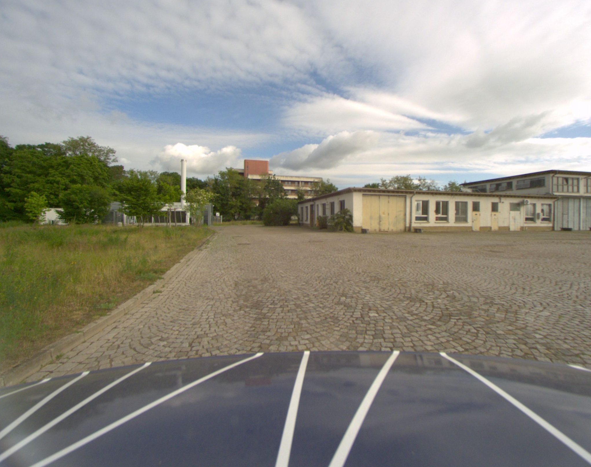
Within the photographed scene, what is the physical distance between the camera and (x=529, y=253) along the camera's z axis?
11.3m

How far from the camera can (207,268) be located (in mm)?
9159

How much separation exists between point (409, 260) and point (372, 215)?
53.5ft

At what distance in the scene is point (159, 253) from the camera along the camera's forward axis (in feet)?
34.7

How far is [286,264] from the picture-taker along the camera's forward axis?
9.26 meters

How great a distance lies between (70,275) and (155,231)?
17695 mm

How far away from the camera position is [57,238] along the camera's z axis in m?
13.4

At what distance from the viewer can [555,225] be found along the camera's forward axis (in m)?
30.2

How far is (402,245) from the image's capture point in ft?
46.8

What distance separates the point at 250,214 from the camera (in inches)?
2711

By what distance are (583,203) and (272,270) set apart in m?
44.4

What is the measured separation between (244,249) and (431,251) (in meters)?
8.97

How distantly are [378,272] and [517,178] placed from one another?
3911cm

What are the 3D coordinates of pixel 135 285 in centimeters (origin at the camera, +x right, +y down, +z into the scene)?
(-369, 119, 639)

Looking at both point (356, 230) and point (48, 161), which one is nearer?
point (356, 230)

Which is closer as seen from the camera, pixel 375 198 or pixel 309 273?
pixel 309 273

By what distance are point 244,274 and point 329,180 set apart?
232 feet

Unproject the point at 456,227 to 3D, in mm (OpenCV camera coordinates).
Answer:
(17114, -652, 27357)

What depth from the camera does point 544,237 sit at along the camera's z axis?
834 inches

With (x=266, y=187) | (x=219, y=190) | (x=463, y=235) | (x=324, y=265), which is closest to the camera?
(x=324, y=265)

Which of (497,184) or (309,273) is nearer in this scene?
(309,273)

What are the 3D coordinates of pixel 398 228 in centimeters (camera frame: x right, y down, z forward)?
(1037, -52, 2608)

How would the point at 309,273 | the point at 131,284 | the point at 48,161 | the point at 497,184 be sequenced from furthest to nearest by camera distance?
the point at 48,161 → the point at 497,184 → the point at 309,273 → the point at 131,284
